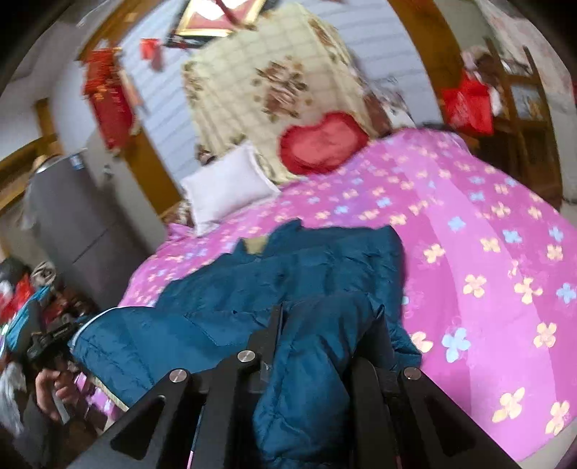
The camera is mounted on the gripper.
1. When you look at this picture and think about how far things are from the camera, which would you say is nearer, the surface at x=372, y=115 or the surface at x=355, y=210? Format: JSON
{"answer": "surface at x=355, y=210"}
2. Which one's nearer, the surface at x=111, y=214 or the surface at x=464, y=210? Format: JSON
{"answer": "surface at x=464, y=210"}
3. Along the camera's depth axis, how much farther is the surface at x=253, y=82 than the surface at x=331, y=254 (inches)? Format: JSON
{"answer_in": 22}
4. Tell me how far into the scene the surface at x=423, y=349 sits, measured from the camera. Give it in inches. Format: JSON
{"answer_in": 8}
